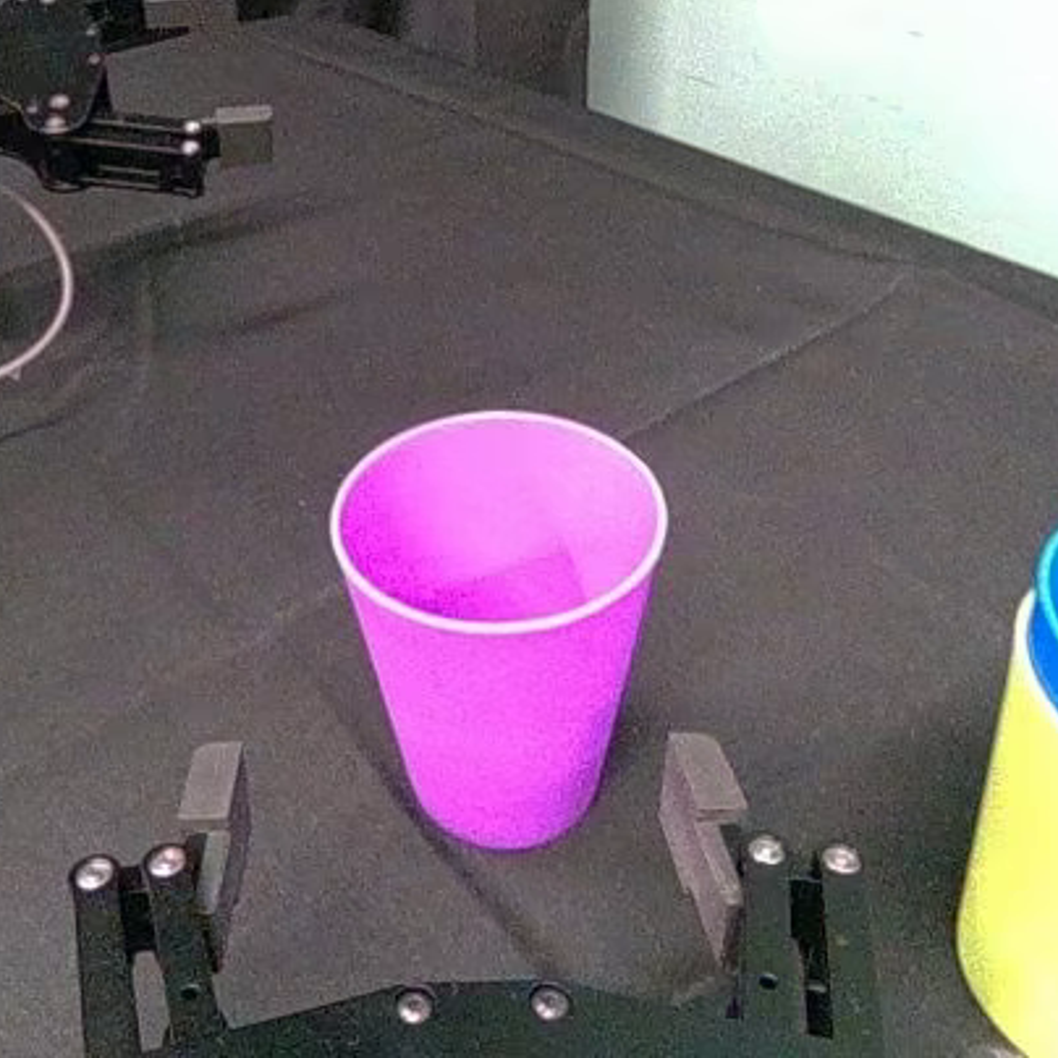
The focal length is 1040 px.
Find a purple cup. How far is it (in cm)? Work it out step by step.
Position in the image: (498, 535)
Edges: (421, 808), (528, 413)
Size in the image = √((528 - 421)² + (808 - 413)²) = 409 px
Actual size ≈ 9.2 cm
Distance = focal length × actual size / size in the image = 1040 × 9.2 / 409 = 23.4 cm
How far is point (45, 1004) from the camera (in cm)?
21.1
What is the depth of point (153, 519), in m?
0.333
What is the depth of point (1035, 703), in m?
0.152
